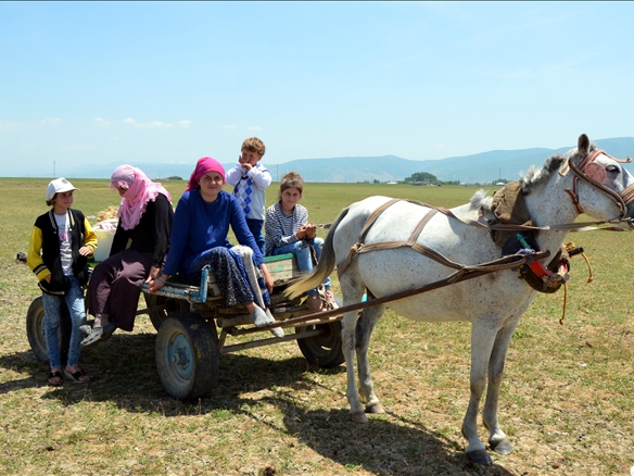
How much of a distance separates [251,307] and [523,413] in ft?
9.15

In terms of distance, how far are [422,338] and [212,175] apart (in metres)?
4.09

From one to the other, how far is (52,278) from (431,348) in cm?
471

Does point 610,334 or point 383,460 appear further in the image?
point 610,334

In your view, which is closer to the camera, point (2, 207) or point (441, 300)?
point (441, 300)

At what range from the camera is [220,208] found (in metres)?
6.06

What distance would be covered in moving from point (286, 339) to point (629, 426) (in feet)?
10.9

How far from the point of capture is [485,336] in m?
4.64

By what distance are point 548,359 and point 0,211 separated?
34.7 m

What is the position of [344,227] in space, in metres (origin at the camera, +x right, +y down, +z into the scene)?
(0.27, -0.10, 5.85)

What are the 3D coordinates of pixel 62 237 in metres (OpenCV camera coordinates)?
(-2.85, -0.01, 6.65)

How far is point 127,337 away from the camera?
28.8ft

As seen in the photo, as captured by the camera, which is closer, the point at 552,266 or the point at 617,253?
the point at 552,266

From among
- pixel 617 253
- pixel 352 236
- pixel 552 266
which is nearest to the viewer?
pixel 552 266

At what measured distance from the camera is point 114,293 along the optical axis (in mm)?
6157

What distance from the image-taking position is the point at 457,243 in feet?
15.7

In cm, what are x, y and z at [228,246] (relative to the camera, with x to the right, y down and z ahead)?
(-91, 8, 615)

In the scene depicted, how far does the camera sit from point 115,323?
244 inches

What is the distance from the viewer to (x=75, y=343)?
6.69 metres

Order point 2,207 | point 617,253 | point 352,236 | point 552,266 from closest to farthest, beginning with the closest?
1. point 552,266
2. point 352,236
3. point 617,253
4. point 2,207

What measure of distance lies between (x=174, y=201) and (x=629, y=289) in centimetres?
3703

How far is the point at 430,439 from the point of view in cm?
519

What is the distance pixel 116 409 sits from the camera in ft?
19.4
